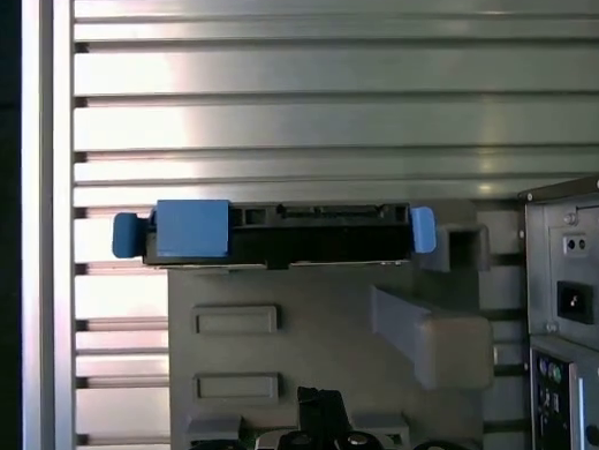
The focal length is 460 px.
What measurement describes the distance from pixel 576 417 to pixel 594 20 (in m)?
0.281

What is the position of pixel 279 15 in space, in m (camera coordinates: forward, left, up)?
(0.331, 0.015, 0.152)

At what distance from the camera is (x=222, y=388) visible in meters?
0.302

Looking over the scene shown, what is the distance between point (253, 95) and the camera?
328 mm

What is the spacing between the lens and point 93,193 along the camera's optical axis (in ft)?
1.051

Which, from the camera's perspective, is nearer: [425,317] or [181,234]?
[181,234]

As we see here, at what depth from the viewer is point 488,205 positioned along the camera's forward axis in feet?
1.085

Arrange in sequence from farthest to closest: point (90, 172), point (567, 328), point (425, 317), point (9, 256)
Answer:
point (9, 256)
point (90, 172)
point (567, 328)
point (425, 317)

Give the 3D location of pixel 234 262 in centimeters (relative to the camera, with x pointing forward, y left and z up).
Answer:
(16.9, 2.4, -1.4)

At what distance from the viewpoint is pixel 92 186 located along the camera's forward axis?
1.052 ft

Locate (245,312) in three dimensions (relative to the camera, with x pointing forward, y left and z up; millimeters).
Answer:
(306, 36, -59)

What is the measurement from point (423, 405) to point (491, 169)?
0.175 m

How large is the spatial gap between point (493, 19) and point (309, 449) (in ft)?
1.117

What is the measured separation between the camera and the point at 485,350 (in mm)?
180

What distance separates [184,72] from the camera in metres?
0.327

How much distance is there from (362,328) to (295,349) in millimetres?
49

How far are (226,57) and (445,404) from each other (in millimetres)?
291

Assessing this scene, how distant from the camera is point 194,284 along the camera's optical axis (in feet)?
1.031

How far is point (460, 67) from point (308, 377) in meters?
0.248

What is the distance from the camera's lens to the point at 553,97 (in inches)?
13.24

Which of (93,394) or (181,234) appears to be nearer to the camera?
(181,234)

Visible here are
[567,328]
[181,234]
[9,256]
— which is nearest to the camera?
[181,234]

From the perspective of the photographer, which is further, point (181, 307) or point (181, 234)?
point (181, 307)
